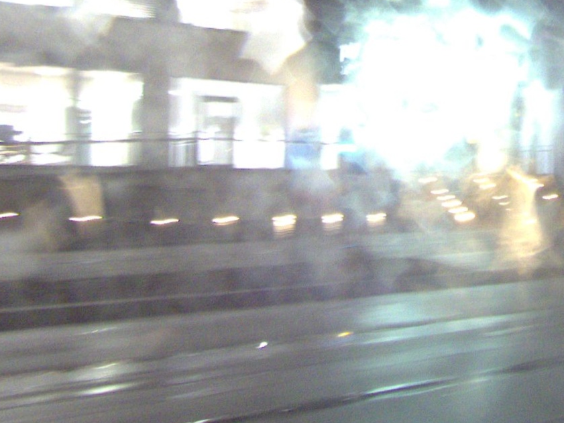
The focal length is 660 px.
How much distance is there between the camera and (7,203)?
1558 centimetres

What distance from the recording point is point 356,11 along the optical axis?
9884 millimetres

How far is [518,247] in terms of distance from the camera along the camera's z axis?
39.9 ft

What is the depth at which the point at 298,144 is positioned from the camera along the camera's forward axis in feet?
74.1

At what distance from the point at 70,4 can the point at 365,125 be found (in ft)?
30.3

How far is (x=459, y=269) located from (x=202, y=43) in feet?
45.2

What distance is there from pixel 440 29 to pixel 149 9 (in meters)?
10.9

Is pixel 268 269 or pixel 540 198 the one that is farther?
pixel 540 198

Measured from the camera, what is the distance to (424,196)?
17.6 m

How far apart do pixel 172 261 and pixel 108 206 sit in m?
6.39

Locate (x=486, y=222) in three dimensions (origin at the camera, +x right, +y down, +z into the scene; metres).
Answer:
(5.05, 0.30, 15.82)

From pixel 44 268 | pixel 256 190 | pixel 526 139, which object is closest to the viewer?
pixel 44 268

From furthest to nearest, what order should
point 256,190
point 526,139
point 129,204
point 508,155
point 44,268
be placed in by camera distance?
1. point 526,139
2. point 508,155
3. point 256,190
4. point 129,204
5. point 44,268

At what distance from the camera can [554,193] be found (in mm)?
19915

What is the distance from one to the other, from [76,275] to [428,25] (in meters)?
18.7

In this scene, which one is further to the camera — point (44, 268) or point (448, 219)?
point (448, 219)

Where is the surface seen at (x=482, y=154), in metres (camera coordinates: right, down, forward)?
(7.61, -2.05, 24.21)

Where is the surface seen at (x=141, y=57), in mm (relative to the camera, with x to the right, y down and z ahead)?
(-4149, -4483, 20545)

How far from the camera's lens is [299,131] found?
73.8 feet

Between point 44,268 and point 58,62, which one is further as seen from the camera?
point 58,62

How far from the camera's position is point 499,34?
81.9 ft

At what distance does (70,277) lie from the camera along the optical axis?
29.5 ft

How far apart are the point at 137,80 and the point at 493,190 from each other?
11.1 metres
